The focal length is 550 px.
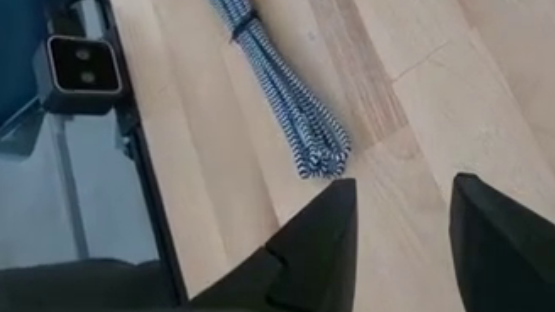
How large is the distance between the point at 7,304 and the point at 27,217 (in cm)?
223.2

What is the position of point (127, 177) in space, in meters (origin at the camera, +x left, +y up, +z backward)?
(0.492, -0.065, -1.918)

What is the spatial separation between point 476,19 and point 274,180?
136 millimetres

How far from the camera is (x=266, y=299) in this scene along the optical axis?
62 millimetres

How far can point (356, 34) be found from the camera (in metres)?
0.257

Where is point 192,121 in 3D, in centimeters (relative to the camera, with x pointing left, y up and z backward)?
(5.1, 2.2, -34.6)

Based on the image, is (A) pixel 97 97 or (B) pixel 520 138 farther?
(A) pixel 97 97

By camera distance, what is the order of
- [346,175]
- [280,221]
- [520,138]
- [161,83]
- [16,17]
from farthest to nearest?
1. [16,17]
2. [161,83]
3. [280,221]
4. [346,175]
5. [520,138]

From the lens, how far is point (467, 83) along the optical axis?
0.217 metres

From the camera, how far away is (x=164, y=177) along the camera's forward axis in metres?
0.366

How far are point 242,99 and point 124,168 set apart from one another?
5.562 ft

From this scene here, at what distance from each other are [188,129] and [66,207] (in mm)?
2018

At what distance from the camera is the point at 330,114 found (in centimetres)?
26.5

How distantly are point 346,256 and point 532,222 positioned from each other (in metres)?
0.029

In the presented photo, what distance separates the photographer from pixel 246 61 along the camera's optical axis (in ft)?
1.019

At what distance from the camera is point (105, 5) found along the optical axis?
0.417 metres

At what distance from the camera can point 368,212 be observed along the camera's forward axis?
0.834 ft

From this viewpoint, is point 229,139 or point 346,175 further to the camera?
point 229,139

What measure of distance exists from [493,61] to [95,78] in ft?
0.864

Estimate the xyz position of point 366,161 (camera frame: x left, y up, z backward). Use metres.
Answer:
(-0.042, -0.003, -0.254)

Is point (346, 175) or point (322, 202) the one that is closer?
point (322, 202)

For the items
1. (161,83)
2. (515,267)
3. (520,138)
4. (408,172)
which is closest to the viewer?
(515,267)

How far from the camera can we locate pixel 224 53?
0.324 metres
